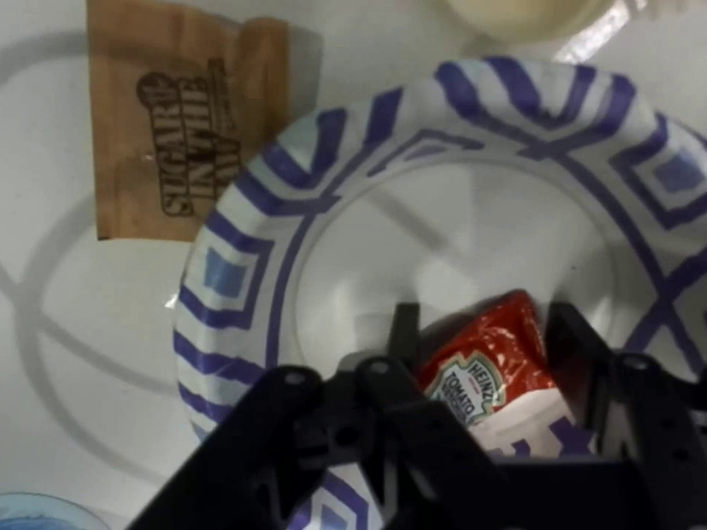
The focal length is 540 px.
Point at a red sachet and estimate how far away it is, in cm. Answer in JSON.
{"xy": [484, 369], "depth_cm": 16.8}
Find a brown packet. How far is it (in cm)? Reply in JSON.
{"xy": [190, 98], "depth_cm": 12.8}
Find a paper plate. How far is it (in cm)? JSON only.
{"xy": [504, 179], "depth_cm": 15.7}
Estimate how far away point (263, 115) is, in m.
0.13
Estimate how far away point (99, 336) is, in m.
0.17
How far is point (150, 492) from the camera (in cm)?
20.5
